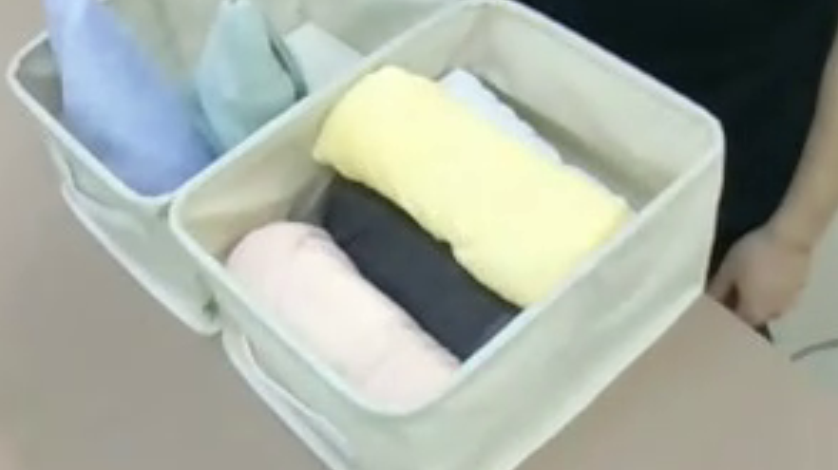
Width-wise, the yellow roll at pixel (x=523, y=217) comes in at 7.3cm.
